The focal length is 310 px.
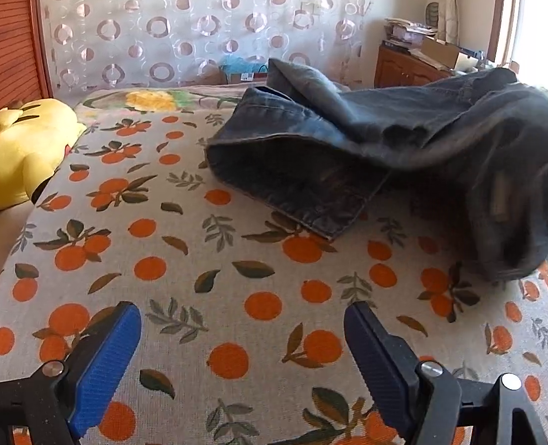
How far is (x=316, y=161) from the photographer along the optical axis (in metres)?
0.241

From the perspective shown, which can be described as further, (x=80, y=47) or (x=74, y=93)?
(x=74, y=93)

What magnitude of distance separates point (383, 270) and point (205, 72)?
189.2cm

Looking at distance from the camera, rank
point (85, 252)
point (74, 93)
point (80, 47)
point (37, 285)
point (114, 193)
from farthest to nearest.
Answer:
1. point (74, 93)
2. point (80, 47)
3. point (114, 193)
4. point (85, 252)
5. point (37, 285)

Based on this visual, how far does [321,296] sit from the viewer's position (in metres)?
0.176

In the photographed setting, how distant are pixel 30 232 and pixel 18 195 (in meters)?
0.391

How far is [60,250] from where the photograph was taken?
17.1 centimetres

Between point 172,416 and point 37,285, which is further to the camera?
point 37,285

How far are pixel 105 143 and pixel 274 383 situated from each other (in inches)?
11.12

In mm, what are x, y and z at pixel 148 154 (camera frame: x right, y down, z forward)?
(-118, -66, 270)

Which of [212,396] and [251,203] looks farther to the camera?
[251,203]

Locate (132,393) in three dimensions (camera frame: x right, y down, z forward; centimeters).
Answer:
(-6.4, 8.0, 11.6)

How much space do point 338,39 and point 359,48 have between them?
178 millimetres

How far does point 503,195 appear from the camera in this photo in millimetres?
174

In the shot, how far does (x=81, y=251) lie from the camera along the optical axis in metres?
0.174

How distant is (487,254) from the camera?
0.625ft

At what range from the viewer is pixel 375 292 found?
182mm

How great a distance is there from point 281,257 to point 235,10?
6.194 feet

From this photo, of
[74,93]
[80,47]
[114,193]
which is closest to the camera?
[114,193]

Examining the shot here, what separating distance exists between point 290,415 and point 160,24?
1959 mm

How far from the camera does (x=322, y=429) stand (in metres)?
0.117

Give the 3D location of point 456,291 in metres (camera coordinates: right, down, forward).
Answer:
(0.131, 0.047, 0.187)

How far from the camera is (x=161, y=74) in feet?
5.456
